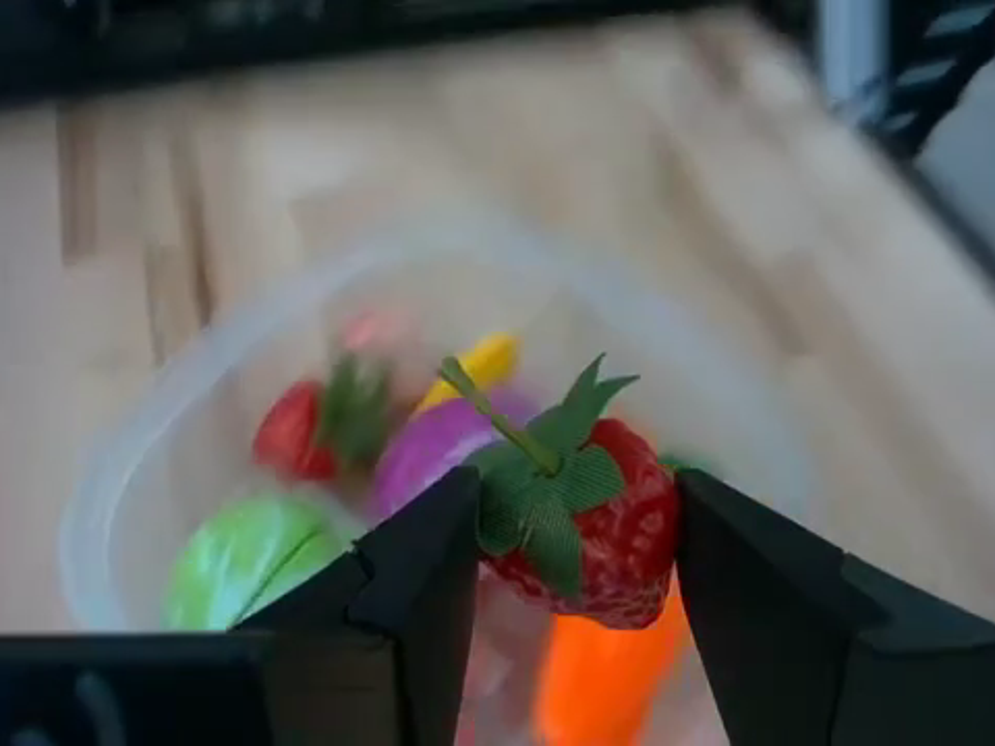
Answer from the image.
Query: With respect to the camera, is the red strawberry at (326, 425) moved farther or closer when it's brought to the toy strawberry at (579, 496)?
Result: Closer.
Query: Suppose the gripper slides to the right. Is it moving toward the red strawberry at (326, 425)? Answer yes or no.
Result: No.
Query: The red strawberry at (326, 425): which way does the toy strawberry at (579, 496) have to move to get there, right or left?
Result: Left.
